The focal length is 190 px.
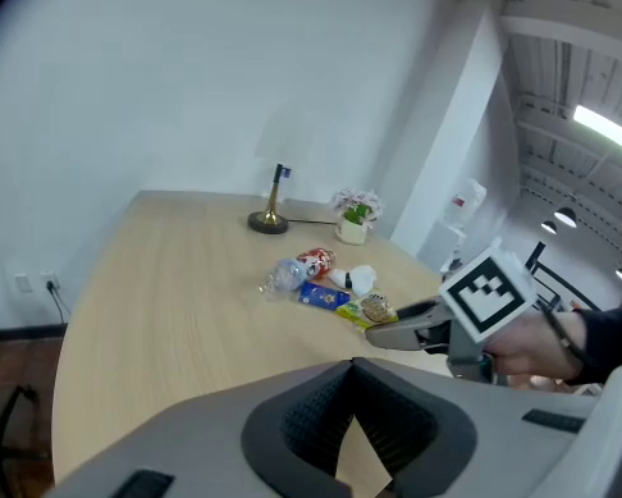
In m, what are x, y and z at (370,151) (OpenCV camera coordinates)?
(0.333, -0.586, 1.054)

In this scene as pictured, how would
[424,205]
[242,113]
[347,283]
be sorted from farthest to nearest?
[424,205]
[242,113]
[347,283]

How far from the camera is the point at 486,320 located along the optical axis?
0.369 ft

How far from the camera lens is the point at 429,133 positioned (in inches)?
36.68

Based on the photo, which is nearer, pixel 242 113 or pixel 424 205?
pixel 242 113

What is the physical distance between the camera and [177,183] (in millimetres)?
718

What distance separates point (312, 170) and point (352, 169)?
25.5cm

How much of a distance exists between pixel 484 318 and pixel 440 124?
4.081ft

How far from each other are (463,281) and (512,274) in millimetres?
43

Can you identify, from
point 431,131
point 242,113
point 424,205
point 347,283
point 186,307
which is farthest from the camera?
point 424,205

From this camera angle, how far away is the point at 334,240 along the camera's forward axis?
681 mm

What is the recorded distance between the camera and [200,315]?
0.285 meters

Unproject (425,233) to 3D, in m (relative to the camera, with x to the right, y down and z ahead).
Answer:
(0.914, -0.139, 1.383)

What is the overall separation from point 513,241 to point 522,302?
5769mm

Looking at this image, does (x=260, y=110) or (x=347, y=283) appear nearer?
(x=347, y=283)

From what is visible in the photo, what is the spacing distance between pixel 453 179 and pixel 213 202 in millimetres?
1565

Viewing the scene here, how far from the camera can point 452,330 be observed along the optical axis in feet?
0.451

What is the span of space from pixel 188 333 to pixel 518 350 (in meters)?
0.404

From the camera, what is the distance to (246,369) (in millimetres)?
227

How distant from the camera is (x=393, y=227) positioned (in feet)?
3.878

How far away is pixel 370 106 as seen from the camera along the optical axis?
2.946ft

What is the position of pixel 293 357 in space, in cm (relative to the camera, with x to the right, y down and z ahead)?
(-2.9, 15.6, 25.8)

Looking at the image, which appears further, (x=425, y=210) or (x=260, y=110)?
(x=425, y=210)
